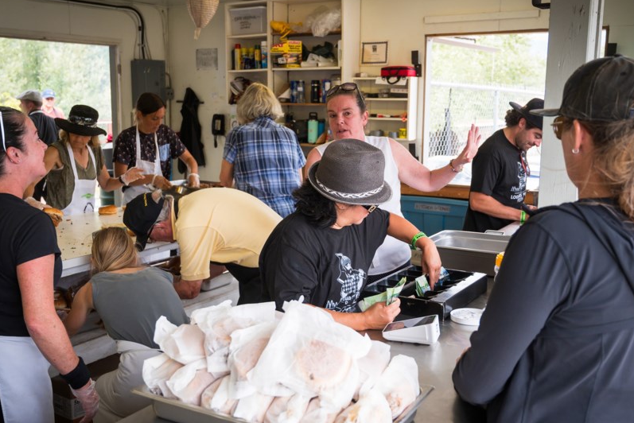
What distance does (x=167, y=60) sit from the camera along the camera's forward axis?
8.99m

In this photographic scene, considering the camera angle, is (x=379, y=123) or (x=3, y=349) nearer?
(x=3, y=349)

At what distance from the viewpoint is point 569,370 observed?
129 cm

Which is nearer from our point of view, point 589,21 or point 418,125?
point 589,21

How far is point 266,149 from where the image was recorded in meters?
4.26

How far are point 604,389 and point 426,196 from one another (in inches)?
187

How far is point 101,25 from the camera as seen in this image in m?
8.19

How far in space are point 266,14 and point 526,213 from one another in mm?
5131

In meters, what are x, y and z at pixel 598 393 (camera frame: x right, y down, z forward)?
(0.56, 0.36, 1.28)

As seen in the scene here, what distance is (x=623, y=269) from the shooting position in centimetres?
124

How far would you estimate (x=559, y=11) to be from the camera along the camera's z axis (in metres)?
2.84

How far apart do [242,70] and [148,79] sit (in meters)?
1.57

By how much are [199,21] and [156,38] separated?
11.0 ft

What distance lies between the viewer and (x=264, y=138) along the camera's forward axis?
426 cm

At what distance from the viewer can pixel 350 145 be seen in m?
2.18

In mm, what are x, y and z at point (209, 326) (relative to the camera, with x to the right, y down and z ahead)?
(-239, 256, 1448)

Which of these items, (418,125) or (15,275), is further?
(418,125)

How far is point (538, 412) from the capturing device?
1.32 meters

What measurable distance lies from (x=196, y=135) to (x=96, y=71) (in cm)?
154

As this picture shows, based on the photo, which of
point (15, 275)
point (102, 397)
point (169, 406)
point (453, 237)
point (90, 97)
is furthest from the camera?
point (90, 97)

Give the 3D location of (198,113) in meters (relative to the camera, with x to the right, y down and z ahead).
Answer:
(-1.60, -1.32, 8.81)

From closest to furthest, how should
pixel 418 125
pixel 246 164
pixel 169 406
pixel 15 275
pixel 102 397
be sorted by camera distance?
pixel 169 406, pixel 15 275, pixel 102 397, pixel 246 164, pixel 418 125

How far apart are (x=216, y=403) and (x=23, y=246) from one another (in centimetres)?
97
